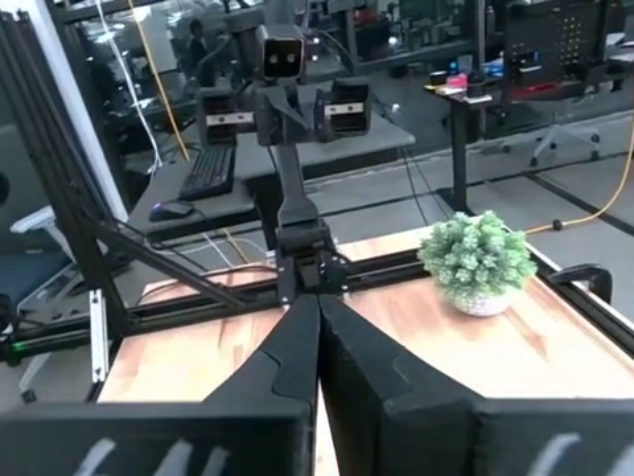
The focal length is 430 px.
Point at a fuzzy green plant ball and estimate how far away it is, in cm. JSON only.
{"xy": [473, 253], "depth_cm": 58.1}
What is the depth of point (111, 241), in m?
0.695
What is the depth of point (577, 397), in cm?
48.2
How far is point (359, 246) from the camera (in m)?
0.887
